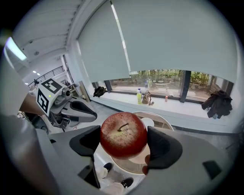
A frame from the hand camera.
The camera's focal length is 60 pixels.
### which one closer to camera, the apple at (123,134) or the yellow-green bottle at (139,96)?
The apple sits closer.

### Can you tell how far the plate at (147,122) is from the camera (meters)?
Estimated at 0.546 meters.

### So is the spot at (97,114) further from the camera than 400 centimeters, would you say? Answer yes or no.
No

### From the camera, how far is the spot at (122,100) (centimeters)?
Approximately 122.9 centimeters.

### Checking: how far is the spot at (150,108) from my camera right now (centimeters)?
Roughly 84.4 centimeters.

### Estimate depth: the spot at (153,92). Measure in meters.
Its depth is about 1.068 meters.

